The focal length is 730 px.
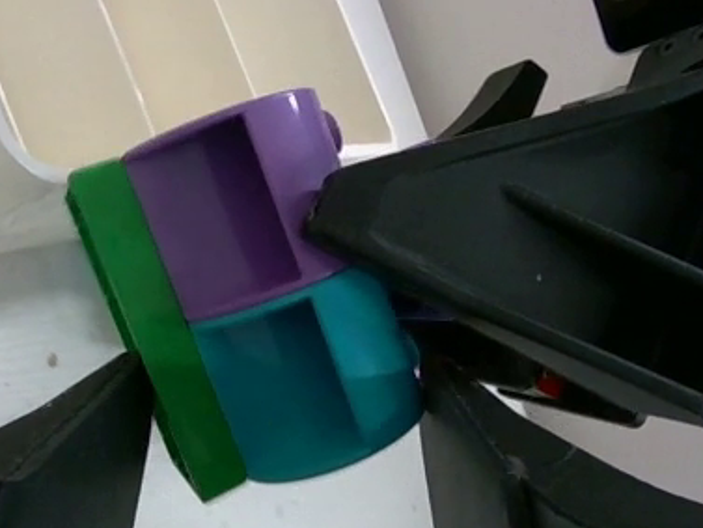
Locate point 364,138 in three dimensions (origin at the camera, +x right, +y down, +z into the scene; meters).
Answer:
(0.007, -0.069, 0.408)

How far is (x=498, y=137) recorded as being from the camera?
129mm

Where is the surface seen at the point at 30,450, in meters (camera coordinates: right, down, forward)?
(-0.041, 0.024, 0.090)

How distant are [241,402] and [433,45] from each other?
774 mm

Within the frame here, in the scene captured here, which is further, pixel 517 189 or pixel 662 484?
pixel 662 484

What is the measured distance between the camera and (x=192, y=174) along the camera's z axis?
12.4cm

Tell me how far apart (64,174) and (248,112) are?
0.273 feet

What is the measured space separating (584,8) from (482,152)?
0.723 meters

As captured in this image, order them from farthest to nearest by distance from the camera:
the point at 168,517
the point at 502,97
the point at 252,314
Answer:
the point at 168,517 > the point at 502,97 > the point at 252,314

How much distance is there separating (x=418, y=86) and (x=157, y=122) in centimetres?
53.9

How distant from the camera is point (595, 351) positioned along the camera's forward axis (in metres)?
0.128

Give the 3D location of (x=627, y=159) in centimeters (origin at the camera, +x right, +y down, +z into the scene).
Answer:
(5.3, -2.0, 14.2)

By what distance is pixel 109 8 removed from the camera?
1.188ft

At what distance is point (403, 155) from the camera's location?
122 millimetres

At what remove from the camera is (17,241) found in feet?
0.842

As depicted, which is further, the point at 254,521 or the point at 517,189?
the point at 254,521

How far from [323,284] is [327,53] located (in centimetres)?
31.1

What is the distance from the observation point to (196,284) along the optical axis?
0.126 m

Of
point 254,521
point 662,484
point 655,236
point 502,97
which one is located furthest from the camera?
point 662,484

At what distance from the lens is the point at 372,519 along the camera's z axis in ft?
1.395

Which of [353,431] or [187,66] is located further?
[187,66]

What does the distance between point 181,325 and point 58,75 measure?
184 millimetres

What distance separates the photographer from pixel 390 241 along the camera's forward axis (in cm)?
12.0
